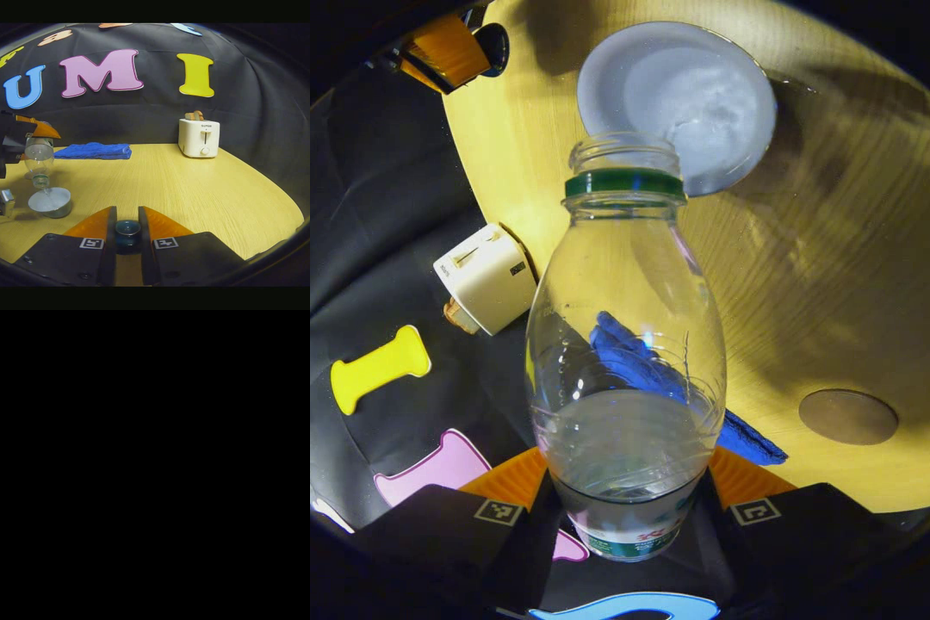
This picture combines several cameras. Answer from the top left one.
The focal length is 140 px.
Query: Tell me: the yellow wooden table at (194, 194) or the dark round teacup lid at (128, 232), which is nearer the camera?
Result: the dark round teacup lid
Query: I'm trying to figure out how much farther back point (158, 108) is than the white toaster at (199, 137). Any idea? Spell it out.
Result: five inches
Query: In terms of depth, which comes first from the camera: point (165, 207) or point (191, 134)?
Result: point (165, 207)
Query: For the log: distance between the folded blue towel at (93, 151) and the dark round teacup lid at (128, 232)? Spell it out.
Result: twenty-one inches
